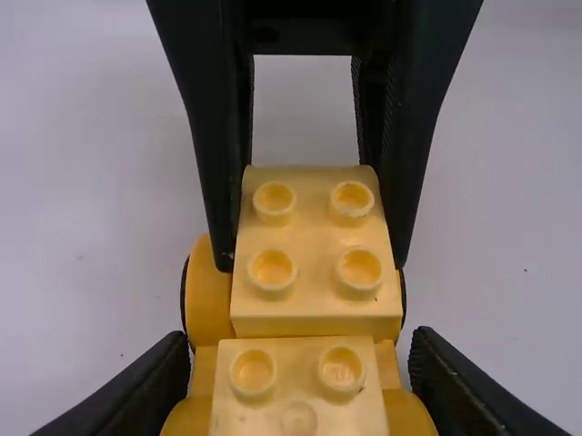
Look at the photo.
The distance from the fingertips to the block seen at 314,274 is 34 mm.
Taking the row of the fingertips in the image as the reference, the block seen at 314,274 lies above it.
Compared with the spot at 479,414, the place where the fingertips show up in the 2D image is higher.
